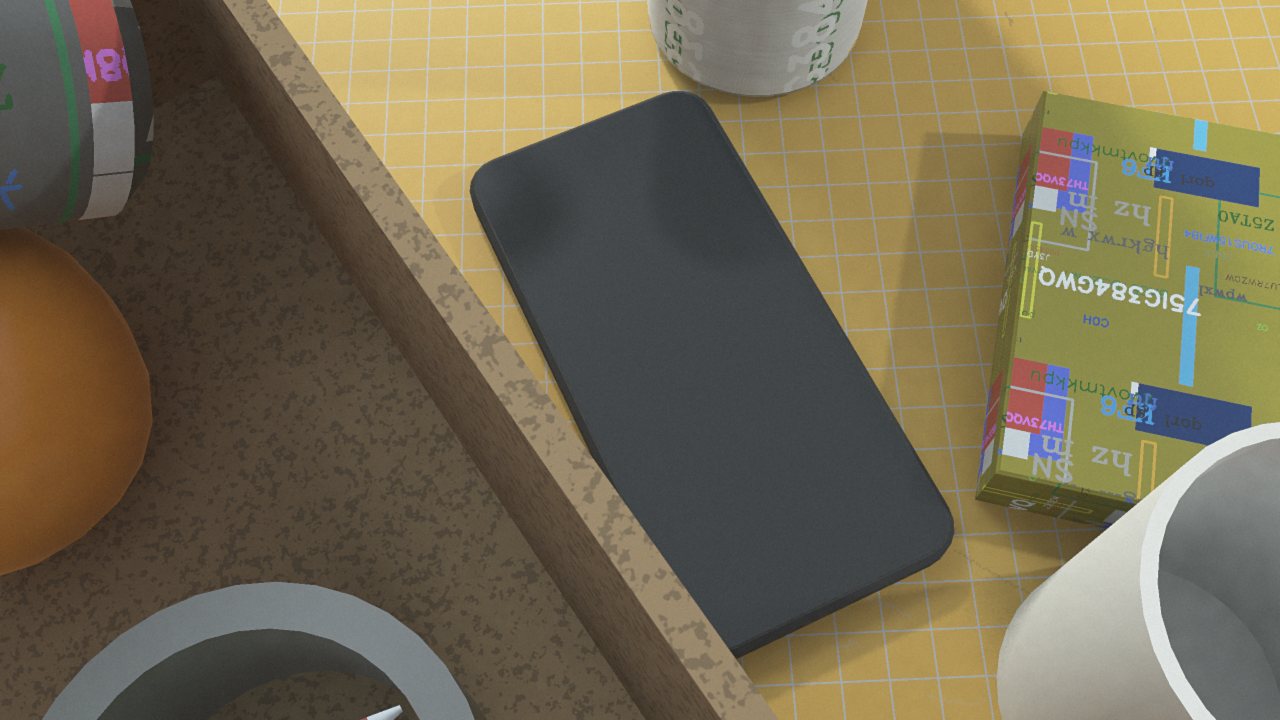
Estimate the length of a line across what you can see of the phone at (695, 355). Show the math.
Actual span ≈ 15.5 cm
Edges: (562, 132), (844, 606)
Apparent span = √((844 − 562)² + (606 − 132)²) = 552 px
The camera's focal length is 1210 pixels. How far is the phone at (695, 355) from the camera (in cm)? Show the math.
Depth = focal length × actual span ÷ apparent span = 1210 × 15.5 ÷ 552 = 34.0 cm
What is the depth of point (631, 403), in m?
0.316
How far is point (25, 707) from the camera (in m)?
0.290
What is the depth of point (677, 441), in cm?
31.1
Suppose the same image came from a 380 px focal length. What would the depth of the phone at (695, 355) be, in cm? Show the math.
Depth = focal length × actual span ÷ apparent span = 380 × 15.5 ÷ 552 = 10.7 cm
